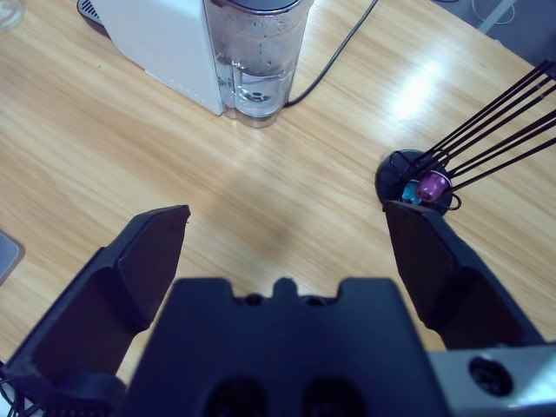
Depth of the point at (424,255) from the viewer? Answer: The camera is separated from the point at (424,255) by 8.6 centimeters.
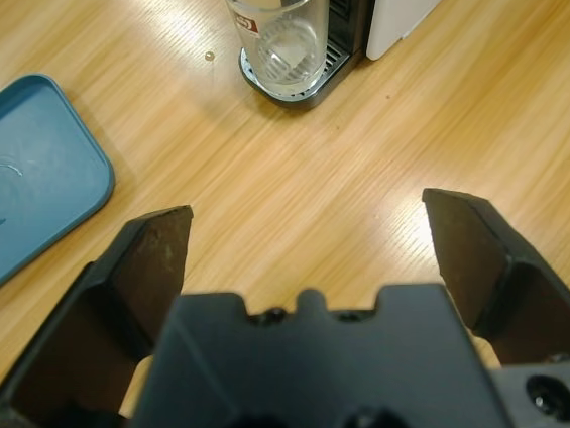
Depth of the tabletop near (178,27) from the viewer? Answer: The camera is separated from the tabletop near (178,27) by 32.3 centimeters.
